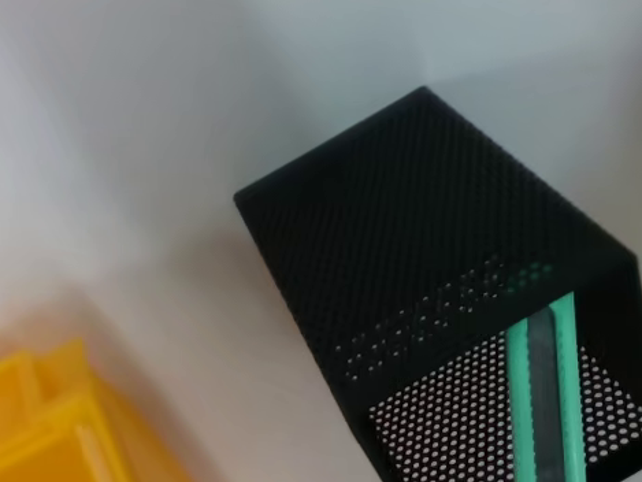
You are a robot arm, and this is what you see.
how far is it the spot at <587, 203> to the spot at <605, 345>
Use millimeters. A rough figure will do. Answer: 99
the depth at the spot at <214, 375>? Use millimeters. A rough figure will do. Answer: 291
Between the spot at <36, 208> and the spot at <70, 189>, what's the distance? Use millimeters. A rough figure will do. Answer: 11
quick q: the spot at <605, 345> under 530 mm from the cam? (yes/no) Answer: yes
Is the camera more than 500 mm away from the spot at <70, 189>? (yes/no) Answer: no
